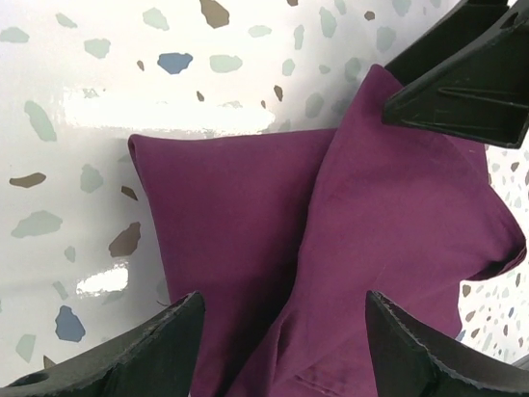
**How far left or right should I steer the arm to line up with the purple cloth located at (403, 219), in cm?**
right 8.0 centimetres

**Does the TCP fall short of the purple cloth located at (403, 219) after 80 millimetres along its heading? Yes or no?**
yes

